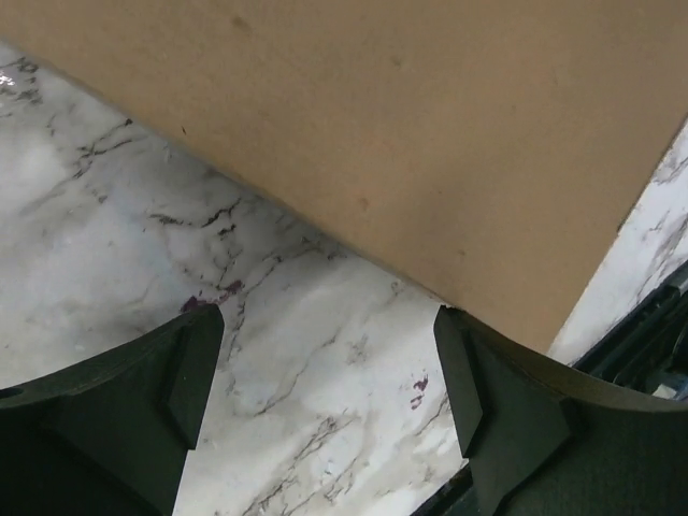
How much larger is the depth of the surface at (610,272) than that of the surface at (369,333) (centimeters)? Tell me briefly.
Around 9.3 cm deeper.
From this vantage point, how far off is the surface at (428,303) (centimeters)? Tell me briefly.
I'd say 21.8 cm.
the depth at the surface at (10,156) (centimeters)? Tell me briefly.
Estimated at 11.8 cm.
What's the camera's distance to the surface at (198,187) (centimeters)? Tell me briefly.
Looks like 14.5 cm.
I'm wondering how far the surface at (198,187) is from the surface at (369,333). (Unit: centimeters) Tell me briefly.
I get 10.5 cm.
